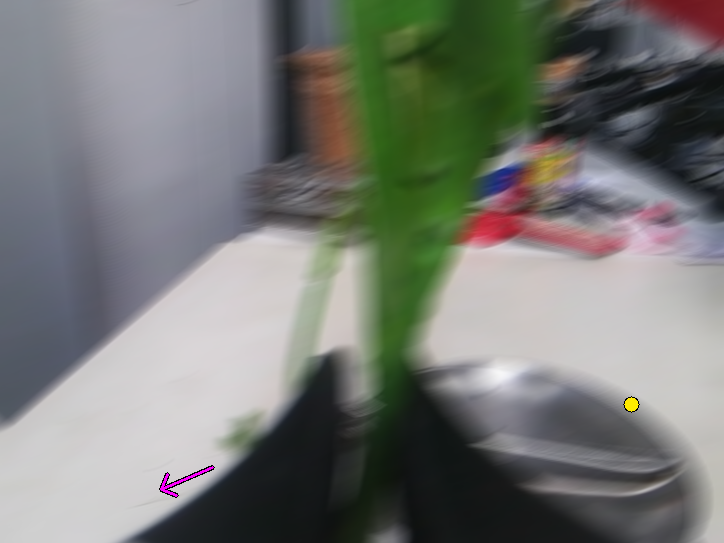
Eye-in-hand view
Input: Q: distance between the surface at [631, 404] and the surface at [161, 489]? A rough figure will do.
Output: 34 centimeters.
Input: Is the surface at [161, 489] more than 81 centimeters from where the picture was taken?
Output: No.
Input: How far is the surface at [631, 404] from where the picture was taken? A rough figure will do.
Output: 43 centimeters.
